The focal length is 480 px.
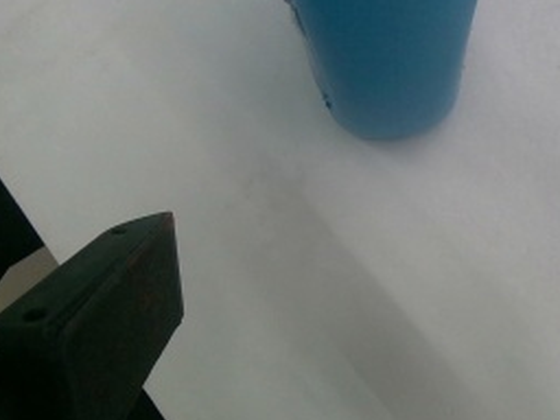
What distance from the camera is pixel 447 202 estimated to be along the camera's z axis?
20.2 centimetres

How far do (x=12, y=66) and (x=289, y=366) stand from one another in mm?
229

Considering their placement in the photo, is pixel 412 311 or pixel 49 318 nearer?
pixel 49 318

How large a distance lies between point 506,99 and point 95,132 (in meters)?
0.21

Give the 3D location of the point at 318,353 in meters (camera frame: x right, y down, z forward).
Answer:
(0.017, 0.062, 0.207)

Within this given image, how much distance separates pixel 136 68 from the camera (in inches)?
10.52

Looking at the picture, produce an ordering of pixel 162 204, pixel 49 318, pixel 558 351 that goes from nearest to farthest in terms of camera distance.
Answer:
pixel 49 318, pixel 558 351, pixel 162 204

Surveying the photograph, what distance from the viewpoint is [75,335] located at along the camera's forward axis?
0.07 metres

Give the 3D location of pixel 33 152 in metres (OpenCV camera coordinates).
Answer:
(-0.130, -0.031, 0.274)

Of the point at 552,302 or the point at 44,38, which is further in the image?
the point at 44,38

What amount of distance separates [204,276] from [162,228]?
13.7 cm

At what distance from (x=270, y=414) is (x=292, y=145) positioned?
0.399 ft

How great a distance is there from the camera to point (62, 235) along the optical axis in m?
0.26

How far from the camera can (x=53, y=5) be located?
0.952 ft

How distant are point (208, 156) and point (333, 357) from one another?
4.50 inches

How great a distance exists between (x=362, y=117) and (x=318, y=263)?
6.8cm

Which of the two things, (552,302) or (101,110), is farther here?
(101,110)

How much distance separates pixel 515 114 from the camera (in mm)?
200

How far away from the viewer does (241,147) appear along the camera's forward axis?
239mm

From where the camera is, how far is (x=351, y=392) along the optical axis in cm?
19.9

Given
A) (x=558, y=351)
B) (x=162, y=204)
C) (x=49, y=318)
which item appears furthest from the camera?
(x=162, y=204)

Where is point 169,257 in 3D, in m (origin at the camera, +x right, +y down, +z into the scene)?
(-0.021, 0.009, 0.097)

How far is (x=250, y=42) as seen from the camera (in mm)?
252
